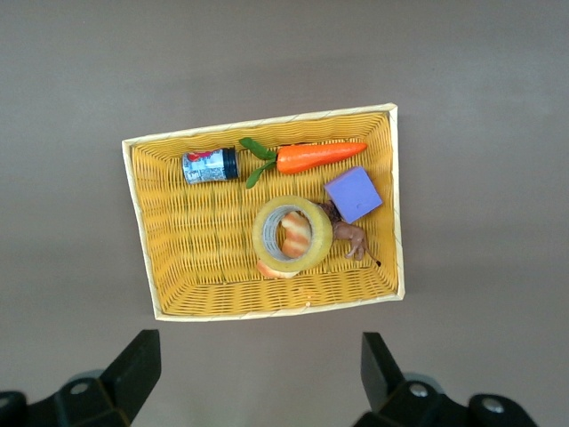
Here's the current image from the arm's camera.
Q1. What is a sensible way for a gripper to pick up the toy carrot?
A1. Grip across its orange body

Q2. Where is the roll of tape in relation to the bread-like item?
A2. The roll of tape is on top of the bread-like item.

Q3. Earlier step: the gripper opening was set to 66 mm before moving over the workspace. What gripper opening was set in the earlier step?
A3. 66 mm

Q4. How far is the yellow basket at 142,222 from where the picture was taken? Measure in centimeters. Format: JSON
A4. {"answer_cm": 50.9}

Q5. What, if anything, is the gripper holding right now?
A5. Nothing

